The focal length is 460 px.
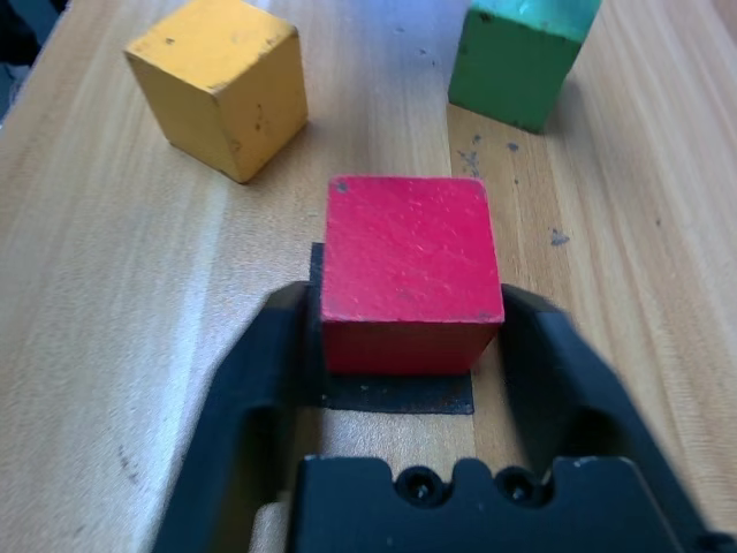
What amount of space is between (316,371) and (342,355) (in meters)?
0.019

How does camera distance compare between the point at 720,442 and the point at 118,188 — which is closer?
the point at 720,442

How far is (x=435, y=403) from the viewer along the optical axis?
12.8cm

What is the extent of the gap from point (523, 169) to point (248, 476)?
0.144 meters

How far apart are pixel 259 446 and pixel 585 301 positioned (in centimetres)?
11.2

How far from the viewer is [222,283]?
0.145 m

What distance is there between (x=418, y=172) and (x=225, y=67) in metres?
0.075

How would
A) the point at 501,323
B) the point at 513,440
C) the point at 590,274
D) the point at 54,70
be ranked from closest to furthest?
the point at 501,323 → the point at 513,440 → the point at 590,274 → the point at 54,70

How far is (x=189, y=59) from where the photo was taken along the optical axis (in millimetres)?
137

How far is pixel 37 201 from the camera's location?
0.158 metres

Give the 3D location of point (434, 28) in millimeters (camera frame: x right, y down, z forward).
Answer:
(34, -116, 210)

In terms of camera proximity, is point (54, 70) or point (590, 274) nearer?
point (590, 274)

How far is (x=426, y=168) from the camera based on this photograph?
170 millimetres

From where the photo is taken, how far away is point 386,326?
0.329 ft

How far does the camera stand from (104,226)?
154mm

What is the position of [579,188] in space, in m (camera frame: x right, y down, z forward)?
(0.081, -0.032, 0.167)

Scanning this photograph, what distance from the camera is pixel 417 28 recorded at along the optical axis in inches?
8.27

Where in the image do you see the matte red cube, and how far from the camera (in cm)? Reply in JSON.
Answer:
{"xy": [410, 266], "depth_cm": 10.4}
